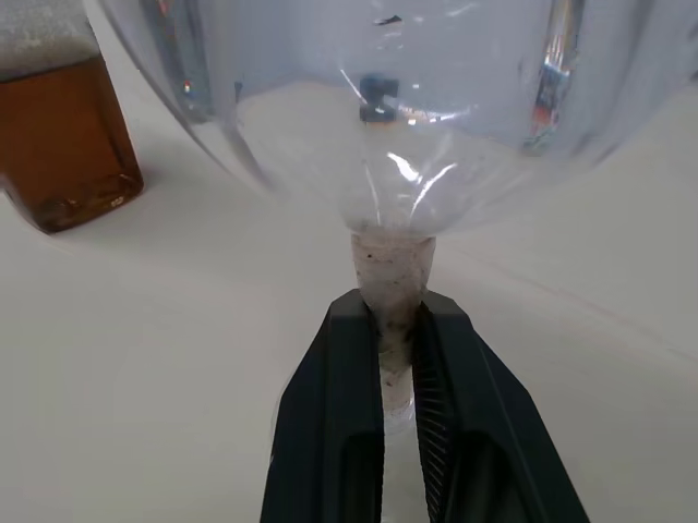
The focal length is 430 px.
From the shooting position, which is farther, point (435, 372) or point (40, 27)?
point (40, 27)

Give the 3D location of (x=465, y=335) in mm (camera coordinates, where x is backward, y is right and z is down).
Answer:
(-75, 21, 13)

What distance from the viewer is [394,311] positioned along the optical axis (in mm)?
81

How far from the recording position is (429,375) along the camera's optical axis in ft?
0.242

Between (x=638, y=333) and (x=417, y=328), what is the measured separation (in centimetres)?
12.9

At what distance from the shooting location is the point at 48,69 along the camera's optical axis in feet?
0.541

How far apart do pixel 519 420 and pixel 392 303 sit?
2.9 cm

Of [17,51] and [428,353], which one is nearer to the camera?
[428,353]

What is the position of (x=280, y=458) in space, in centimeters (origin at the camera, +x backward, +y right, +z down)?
(-5.8, -0.8, 2.7)

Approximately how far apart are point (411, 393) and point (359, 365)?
34 mm

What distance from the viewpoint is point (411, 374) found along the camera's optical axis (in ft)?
0.298

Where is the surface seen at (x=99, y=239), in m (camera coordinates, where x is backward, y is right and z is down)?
(-0.204, -0.117, -0.012)

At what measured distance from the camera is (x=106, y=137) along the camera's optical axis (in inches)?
7.53

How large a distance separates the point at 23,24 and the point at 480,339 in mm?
190

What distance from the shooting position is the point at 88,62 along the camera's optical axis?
0.175 metres

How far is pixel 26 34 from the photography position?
156 mm

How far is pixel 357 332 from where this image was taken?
0.247 ft

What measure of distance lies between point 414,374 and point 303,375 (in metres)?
0.025

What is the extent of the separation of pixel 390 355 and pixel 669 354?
0.433ft

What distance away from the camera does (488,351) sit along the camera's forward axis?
7.3 cm
